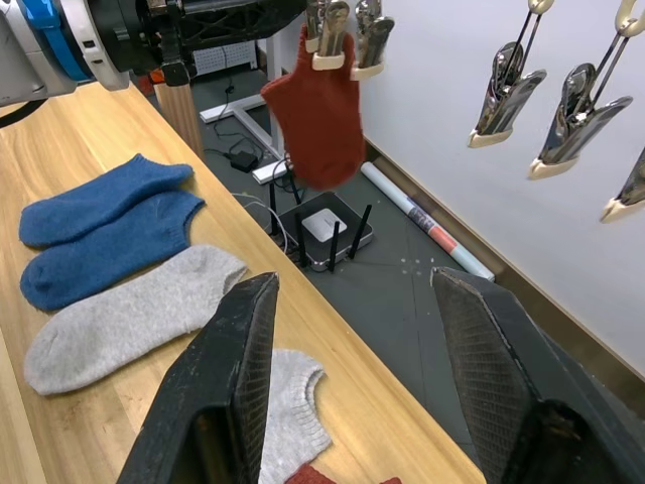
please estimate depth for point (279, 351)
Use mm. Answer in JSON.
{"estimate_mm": 324}
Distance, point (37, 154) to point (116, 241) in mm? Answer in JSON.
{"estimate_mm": 211}
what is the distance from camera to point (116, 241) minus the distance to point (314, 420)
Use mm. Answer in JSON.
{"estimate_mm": 100}
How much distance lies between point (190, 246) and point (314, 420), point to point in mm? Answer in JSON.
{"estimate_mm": 213}
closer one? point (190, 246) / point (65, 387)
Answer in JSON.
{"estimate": "point (65, 387)"}
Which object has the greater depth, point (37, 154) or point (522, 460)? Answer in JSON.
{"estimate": "point (37, 154)"}
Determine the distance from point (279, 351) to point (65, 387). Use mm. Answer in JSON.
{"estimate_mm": 168}
